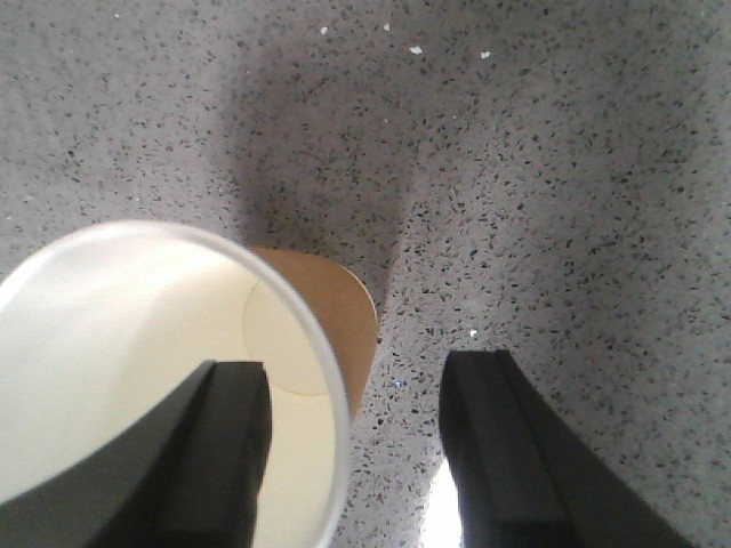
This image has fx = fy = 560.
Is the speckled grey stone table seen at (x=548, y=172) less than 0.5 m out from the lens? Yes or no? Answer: Yes
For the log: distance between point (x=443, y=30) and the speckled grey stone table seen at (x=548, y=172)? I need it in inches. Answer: Roughly 2.8 in.
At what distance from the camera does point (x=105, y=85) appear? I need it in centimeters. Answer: 26.1 cm.
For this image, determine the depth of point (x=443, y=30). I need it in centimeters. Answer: It's 23.2 cm away.
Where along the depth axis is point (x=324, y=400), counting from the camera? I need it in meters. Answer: About 0.229 m from the camera.
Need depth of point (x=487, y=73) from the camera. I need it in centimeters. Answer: 22.8 cm, roughly.
